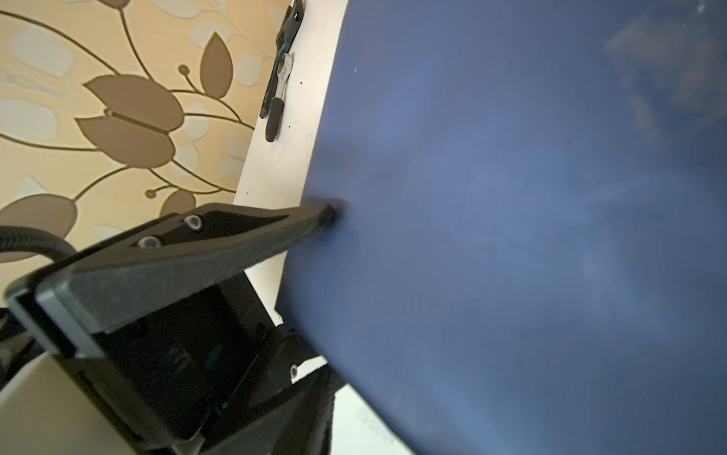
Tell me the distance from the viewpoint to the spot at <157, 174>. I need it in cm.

56.8 cm.

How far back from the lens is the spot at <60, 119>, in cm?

48.0 cm.

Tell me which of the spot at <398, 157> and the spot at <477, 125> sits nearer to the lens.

The spot at <477, 125>.

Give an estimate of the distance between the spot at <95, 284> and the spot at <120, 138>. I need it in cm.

59.6 cm.

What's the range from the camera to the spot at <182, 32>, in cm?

52.6 cm.

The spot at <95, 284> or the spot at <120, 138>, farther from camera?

The spot at <120, 138>.

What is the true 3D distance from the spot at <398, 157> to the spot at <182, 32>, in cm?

65.5 cm.

